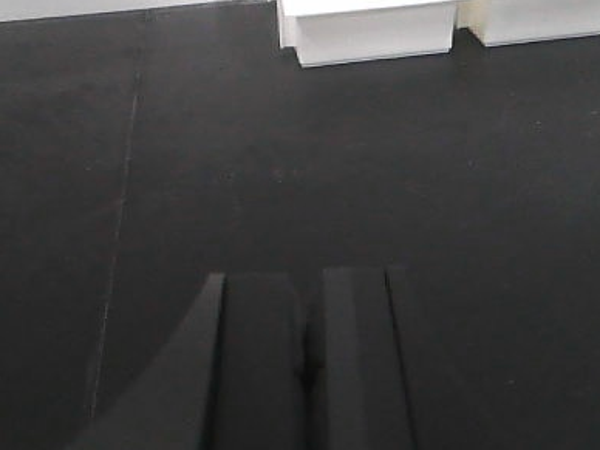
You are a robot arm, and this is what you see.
Between point (404,269) and point (306,269), how far is it? In millimetres, please. Digits only.
Answer: 51
Looking at this photo, is point (404,269) or point (379,34) farther from where the picture was taken?
Answer: point (379,34)
What is the distance between point (421,107) and point (576,33), measured point to point? In millimetres, please. Digits only.
Answer: 190
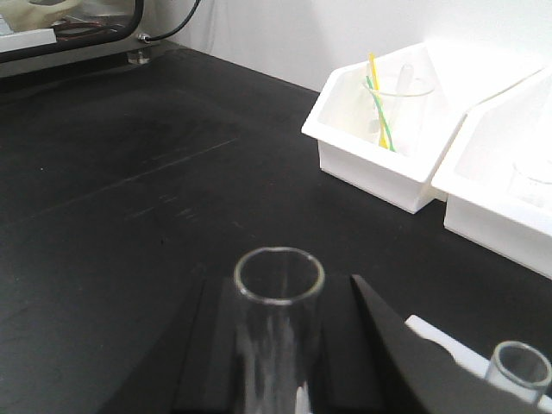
Between point (431,246) and point (147,344), how far is it? In millimetres, please. Digits only.
Answer: 288
Looking at this photo, is point (428,262) or point (147,344) farther from where the picture was taken?
Answer: point (428,262)
What is the distance between point (393,272) and point (428,262), measured point to point? In millimetres, please. Digits only.
Answer: 40
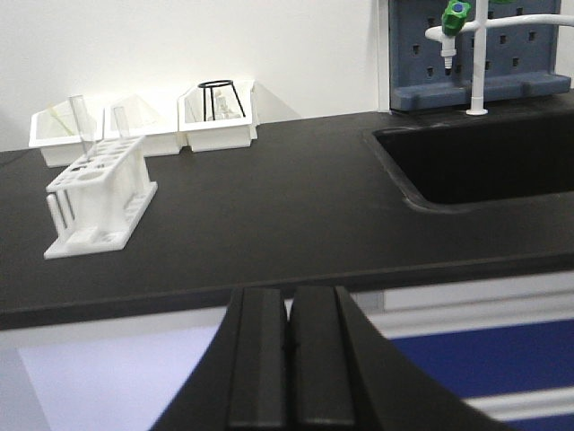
Between point (201,39) and point (201,86), how far is it? In millimetres, please. Digits only.
Answer: 182
Looking at this photo, is point (254,275) or point (201,86) farther from where the picture was taken?
Answer: point (201,86)
What is the distance between point (327,127) and point (59,50), measured point to point? In millimetres, please. Digits only.
Answer: 686
